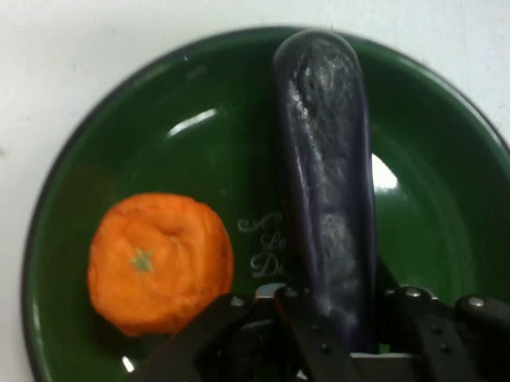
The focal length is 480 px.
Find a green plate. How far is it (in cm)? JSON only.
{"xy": [446, 206], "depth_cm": 23.7}
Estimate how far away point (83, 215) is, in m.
0.22
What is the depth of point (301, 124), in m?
0.17
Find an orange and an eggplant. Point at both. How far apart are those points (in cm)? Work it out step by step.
Orange: at (159, 263), depth ≈ 18.2 cm
Eggplant: at (327, 174), depth ≈ 16.5 cm
Gap across the image ≈ 6.9 cm
Depth gap = 18.2 - 16.5 = 1.7 cm
Straight-line distance = sqrt(gap across the image^2 + depth gap^2) = sqrt(6.9^2 + 1.7^2) = 7.1 cm
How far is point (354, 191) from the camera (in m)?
0.17
